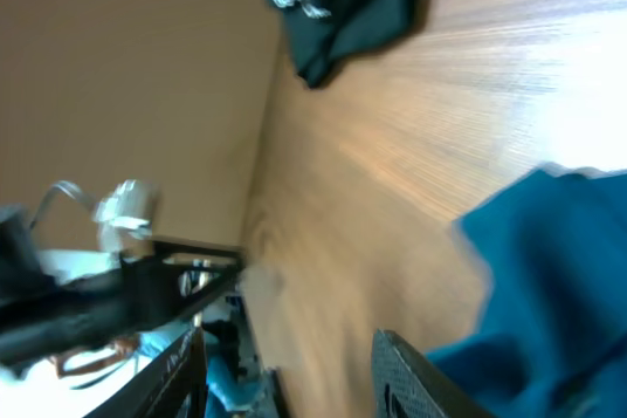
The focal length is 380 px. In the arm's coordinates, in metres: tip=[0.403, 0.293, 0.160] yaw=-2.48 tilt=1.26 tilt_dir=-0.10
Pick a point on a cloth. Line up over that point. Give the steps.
Cloth: at (565, 355)
Spot straight below the gripper: (572, 338)
Error right in the picture: about -0.003 m
Error up in the picture: about -0.005 m
Picture right, in the arm's axes = (cos(yaw), sin(yaw)) = (cos(-2.48), sin(-2.48)) = (-0.789, -0.614)
Picture up, in the arm's axes = (-sin(yaw), cos(yaw)) = (0.614, -0.789)
Move = error right * picture right + error up * picture up = -0.003 * (-0.789, -0.614) + (-0.005) * (0.614, -0.789) = (-0.001, 0.006) m
Target = tip + move = (0.403, 0.293) + (-0.001, 0.006) = (0.402, 0.299) m
Distance to move = sqrt((-0.001)^2 + 0.006^2) = 0.006 m
Already lined up (within 0.02 m)? 0.006 < 0.02, so yes
